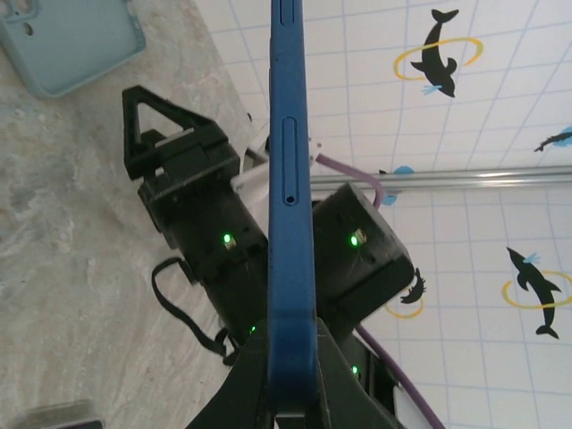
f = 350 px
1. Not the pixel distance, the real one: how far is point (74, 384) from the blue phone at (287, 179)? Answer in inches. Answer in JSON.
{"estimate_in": 11.4}
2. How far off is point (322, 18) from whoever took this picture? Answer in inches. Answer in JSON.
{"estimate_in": 19.6}
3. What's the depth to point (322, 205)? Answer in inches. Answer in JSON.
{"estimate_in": 8.2}
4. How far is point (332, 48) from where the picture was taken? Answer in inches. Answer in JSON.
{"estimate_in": 21.4}
